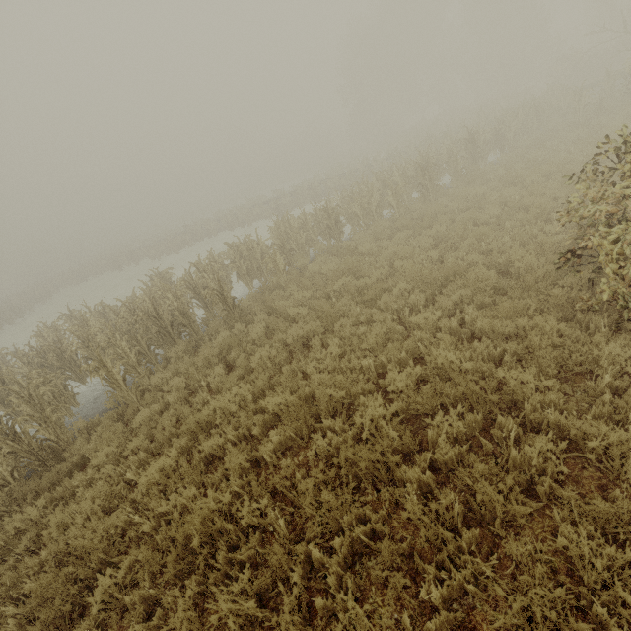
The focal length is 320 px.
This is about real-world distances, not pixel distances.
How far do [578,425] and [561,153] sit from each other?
533 inches

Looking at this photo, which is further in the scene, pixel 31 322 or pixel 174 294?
pixel 31 322

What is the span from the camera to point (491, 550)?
3115mm

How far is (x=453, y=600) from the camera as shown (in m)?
2.91

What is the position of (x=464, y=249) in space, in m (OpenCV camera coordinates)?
(3.84, -1.69, 8.12)

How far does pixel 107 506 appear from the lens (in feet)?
17.1

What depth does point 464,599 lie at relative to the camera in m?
2.89

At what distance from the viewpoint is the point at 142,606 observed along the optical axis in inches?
142

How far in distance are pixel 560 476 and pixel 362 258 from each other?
692 cm

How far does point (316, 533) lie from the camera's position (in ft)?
11.5

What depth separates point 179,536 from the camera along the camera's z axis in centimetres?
372

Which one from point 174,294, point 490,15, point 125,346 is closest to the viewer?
point 125,346

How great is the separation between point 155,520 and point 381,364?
4275mm

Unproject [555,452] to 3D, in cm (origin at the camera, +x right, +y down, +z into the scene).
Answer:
(278, 158, 366)

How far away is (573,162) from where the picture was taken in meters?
10.7

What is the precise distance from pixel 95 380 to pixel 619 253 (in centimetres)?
1359

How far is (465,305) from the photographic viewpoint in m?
6.10

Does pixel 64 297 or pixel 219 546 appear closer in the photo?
pixel 219 546

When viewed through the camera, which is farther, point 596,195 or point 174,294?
point 174,294

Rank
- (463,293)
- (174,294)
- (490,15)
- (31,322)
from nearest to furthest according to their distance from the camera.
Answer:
(463,293) → (174,294) → (31,322) → (490,15)
